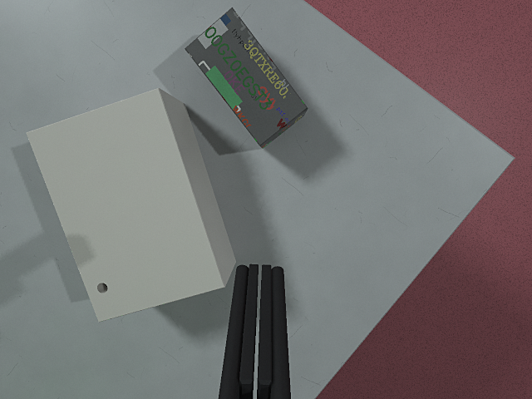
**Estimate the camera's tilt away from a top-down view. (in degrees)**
about 7 deg

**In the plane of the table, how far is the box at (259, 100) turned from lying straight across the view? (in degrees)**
about 52 deg

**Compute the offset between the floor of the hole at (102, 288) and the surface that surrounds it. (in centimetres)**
about 0.9 cm

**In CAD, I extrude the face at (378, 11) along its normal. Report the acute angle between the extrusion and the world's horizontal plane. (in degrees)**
about 90 deg

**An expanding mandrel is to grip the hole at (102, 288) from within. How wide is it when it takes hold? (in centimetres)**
about 0.7 cm

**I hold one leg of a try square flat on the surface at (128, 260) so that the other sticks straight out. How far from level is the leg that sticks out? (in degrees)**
about 90 deg

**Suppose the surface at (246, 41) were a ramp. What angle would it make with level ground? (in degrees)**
about 0 deg

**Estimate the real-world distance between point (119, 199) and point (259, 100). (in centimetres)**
about 11.6 cm

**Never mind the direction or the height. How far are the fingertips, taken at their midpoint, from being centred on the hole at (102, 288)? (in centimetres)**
about 12.9 cm

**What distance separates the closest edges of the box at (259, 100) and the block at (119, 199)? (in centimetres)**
about 2.8 cm

